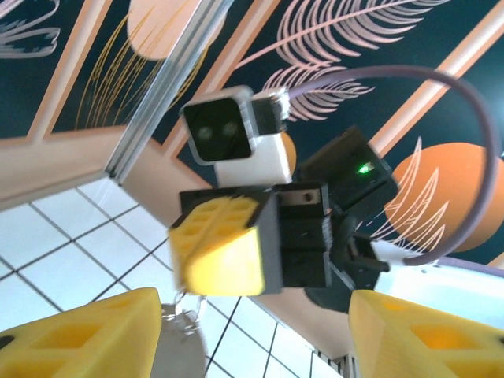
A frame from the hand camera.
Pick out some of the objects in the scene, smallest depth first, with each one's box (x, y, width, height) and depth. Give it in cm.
1. grey object: [180, 86, 78, 79], 18.9 cm
2. grey object: [106, 0, 127, 184], 63.3 cm

